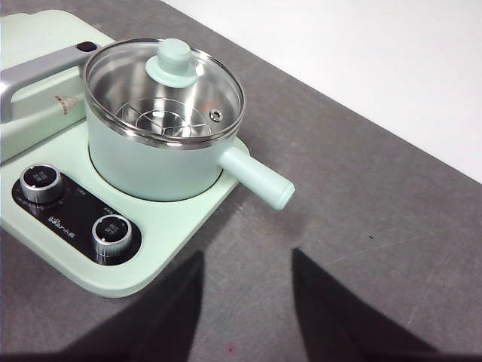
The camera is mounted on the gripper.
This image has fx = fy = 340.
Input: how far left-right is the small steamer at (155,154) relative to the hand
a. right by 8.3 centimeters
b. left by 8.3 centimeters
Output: b
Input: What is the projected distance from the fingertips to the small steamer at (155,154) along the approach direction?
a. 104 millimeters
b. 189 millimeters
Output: b
